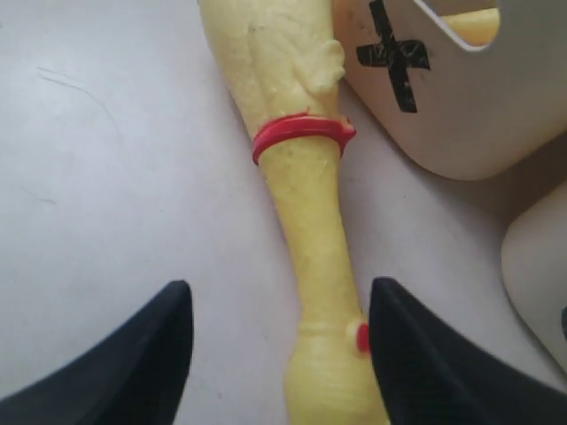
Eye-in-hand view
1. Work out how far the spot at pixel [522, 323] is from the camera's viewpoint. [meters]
~0.247 m
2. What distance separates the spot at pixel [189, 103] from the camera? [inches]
~10.9 in
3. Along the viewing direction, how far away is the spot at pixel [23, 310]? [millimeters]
~210 mm
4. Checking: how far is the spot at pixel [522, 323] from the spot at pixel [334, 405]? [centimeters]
~14.0 cm
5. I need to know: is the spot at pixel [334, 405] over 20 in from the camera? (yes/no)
no
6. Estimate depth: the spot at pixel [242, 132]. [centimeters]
~27.4 cm
